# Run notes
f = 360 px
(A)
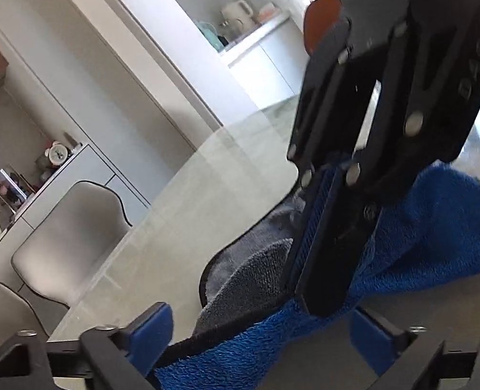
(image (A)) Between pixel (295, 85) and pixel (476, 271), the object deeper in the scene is pixel (295, 85).
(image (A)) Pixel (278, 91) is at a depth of 2016 mm.
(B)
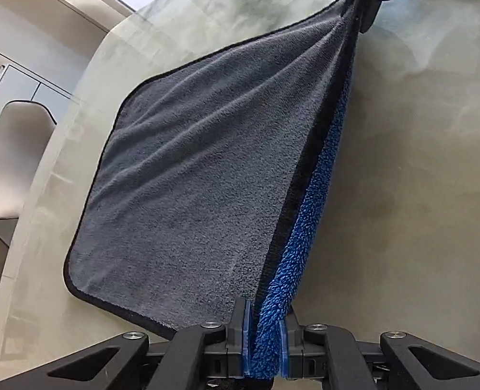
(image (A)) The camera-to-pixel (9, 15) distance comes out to 1184 mm.
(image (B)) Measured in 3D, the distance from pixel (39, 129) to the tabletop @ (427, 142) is 1343 mm.
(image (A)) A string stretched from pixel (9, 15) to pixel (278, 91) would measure 1498 mm.
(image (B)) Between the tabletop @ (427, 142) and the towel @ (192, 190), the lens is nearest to the tabletop.
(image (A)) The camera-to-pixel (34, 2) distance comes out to 1261 mm.
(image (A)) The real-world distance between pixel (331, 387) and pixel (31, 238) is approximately 1199 mm.
